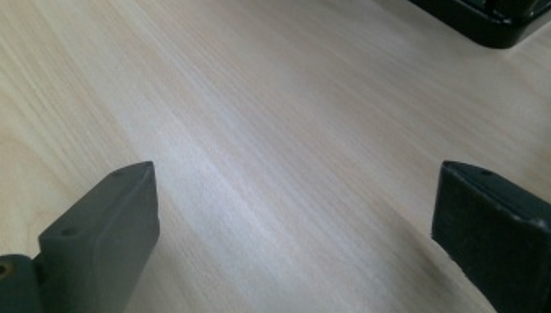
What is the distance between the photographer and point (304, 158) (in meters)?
0.126

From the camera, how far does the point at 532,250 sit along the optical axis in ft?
0.205

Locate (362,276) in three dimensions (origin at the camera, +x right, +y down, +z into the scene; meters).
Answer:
(0.026, 0.035, 0.105)

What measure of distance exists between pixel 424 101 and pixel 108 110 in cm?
12.5

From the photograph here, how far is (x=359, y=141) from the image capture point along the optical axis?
5.18 inches

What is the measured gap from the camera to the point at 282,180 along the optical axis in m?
0.121

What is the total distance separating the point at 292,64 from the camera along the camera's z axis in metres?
0.152

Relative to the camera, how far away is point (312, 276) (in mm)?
104

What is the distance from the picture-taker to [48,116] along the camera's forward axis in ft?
0.434

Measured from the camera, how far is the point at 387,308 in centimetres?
10.0

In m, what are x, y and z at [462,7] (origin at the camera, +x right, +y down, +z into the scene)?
(0.084, -0.067, 0.161)

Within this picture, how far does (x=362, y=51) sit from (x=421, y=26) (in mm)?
35

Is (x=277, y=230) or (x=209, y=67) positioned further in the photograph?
(x=209, y=67)

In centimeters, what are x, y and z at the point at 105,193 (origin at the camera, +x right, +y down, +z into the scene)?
(-3.6, 0.8, 7.3)

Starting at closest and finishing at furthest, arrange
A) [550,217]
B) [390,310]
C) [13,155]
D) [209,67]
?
[550,217] → [390,310] → [13,155] → [209,67]

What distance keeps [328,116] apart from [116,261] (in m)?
0.094

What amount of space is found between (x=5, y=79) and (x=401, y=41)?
0.171 m

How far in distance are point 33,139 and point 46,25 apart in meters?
0.067

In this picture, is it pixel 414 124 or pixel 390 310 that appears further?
pixel 414 124

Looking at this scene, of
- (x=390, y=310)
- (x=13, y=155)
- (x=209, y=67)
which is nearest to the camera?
(x=390, y=310)

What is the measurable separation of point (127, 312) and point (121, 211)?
44 mm

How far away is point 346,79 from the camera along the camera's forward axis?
0.149m
